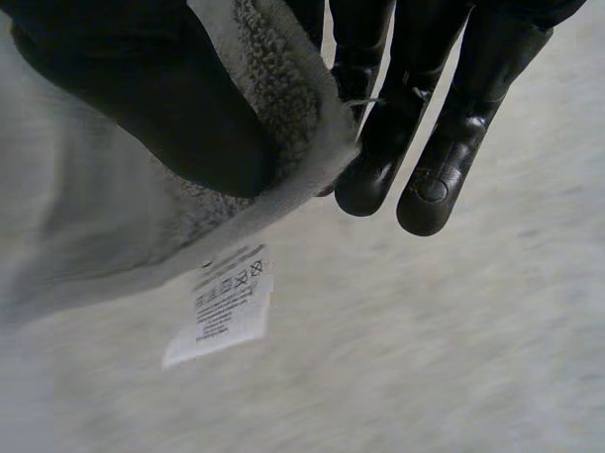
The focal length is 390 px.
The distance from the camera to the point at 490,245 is 24 inches.
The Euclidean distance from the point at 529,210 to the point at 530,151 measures 4 inches.
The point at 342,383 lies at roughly 22 inches from the camera.
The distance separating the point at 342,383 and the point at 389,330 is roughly 4 inches.
